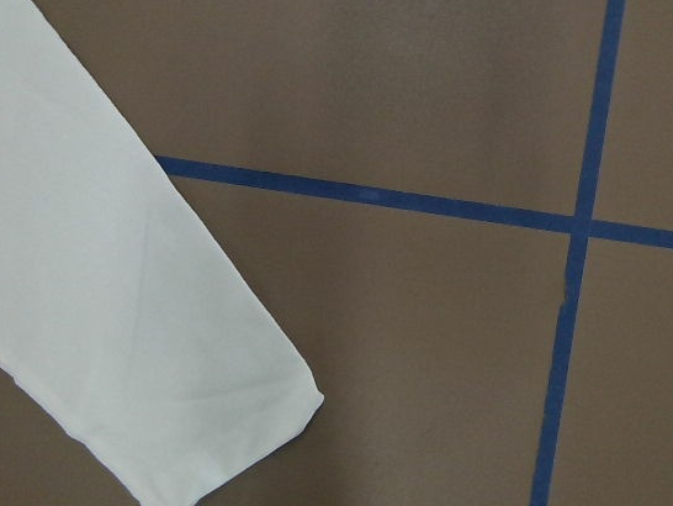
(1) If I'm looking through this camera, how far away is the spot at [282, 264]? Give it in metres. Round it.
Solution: 0.33
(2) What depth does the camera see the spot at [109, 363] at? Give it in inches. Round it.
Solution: 13
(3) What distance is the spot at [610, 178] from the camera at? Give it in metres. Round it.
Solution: 0.32
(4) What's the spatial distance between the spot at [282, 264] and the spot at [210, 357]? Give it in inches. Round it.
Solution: 3
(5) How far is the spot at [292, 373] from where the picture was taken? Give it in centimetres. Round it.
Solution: 33
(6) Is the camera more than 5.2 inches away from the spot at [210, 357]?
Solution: yes
